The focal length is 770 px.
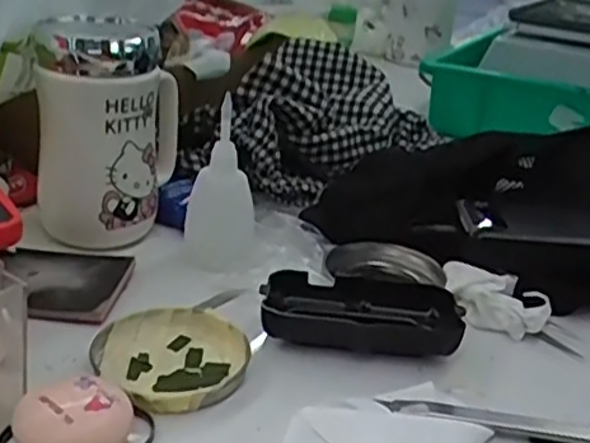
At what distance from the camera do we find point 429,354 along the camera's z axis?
16.37 inches

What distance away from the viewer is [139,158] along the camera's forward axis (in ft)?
1.607

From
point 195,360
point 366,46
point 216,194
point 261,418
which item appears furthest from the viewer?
point 366,46

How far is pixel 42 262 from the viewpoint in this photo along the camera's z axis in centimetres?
47.1

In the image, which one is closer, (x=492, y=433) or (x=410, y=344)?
(x=492, y=433)

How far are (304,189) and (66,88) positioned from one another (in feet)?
0.642

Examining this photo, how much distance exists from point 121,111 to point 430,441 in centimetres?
26.4

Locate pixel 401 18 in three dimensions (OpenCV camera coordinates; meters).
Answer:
(0.154, -0.294, 1.113)

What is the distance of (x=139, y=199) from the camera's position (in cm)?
50.1

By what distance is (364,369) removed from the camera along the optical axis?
15.91 inches

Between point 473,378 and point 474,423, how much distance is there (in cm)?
4.5

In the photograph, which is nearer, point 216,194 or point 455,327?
point 455,327

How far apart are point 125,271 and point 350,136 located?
24.6 centimetres

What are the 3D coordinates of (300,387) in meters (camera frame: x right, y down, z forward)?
(0.003, 0.083, 0.384)

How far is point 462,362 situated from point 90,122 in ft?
0.853

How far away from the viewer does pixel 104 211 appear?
1.606 feet

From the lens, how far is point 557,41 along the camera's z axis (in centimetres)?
88.4

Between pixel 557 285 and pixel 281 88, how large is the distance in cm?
26.1

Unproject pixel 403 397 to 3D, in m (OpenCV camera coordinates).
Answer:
(0.055, 0.089, 0.388)

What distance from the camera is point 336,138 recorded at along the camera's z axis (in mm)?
619

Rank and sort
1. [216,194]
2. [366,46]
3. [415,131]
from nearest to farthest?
1. [216,194]
2. [415,131]
3. [366,46]

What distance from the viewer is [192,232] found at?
19.50 inches

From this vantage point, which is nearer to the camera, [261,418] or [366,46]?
[261,418]
